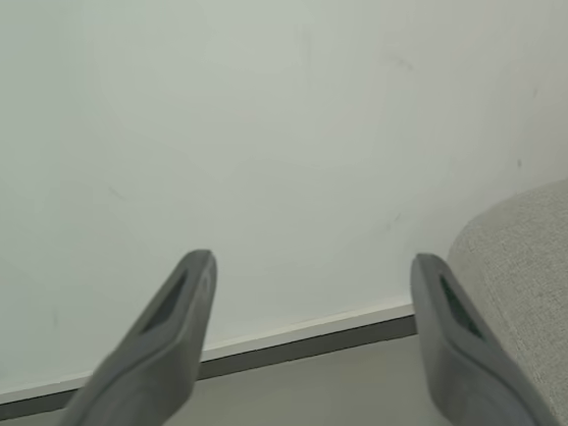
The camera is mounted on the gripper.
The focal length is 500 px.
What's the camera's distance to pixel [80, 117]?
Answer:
69 centimeters
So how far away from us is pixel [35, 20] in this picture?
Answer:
64 centimeters
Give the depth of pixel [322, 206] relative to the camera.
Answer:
72 centimeters
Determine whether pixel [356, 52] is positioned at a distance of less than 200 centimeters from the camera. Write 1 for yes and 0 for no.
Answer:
1
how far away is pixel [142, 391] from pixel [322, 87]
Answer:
61 centimeters
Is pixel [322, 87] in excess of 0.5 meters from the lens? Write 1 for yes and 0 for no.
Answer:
1
